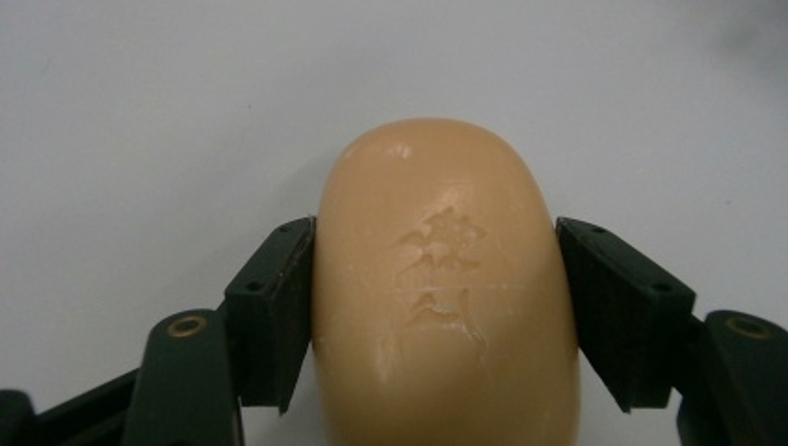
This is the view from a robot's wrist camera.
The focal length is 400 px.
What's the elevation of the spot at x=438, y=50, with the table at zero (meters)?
0.00
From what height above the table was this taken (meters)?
0.12
